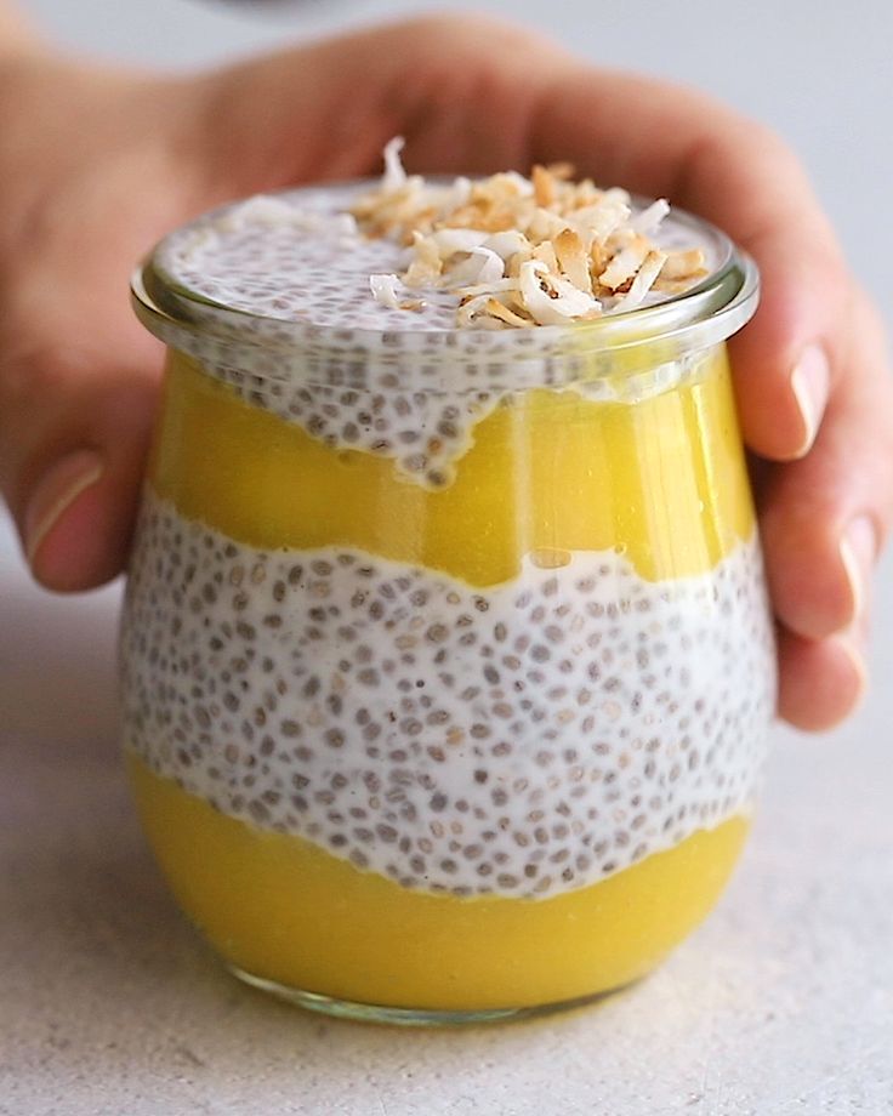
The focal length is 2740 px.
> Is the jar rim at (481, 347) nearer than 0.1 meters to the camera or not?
No
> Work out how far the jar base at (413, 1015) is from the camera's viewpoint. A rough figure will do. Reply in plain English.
0.30 meters from the camera.
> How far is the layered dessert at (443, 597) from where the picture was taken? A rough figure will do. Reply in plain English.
Somewhere near 0.28 meters.
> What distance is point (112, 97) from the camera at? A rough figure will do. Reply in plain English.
Roughly 0.42 meters from the viewpoint.
